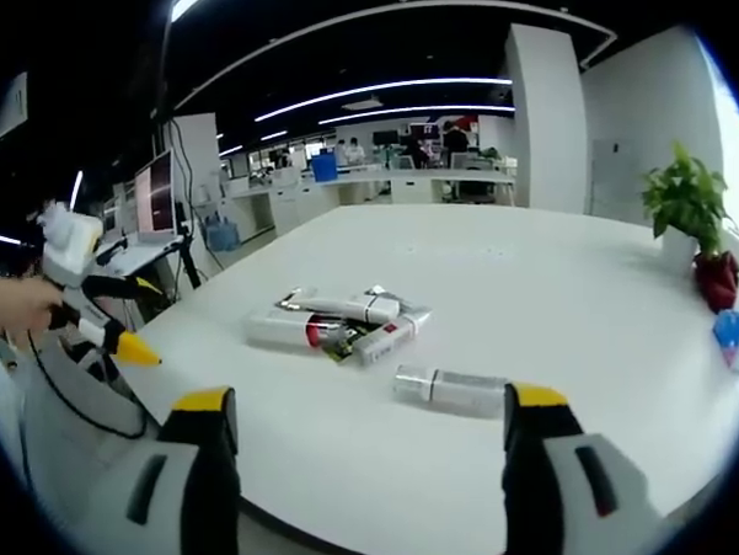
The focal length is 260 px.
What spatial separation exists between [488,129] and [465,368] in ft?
19.803

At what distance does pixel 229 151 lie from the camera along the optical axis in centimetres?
487.3

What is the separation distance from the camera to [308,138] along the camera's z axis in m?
5.159

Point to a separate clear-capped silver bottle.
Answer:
(451, 389)

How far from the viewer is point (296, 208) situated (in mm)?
2817

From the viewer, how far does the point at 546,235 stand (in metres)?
0.642

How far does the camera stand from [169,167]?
1.536ft

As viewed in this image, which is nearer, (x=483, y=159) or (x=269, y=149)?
(x=483, y=159)

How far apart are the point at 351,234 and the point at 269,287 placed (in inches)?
13.89

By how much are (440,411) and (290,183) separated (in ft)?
10.286

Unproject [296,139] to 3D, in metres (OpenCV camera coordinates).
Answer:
(-1.666, -3.155, 5.157)

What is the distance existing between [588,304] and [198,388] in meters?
0.627

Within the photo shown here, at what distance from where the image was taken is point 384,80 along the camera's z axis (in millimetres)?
3802

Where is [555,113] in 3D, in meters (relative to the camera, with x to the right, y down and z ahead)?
(1.794, -1.572, 1.620)

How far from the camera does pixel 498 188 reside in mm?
2718

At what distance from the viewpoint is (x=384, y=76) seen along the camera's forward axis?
3.701m

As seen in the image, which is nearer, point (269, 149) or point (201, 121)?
point (201, 121)

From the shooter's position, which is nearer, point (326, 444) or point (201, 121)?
point (326, 444)

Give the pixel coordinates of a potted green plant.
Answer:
(689,214)
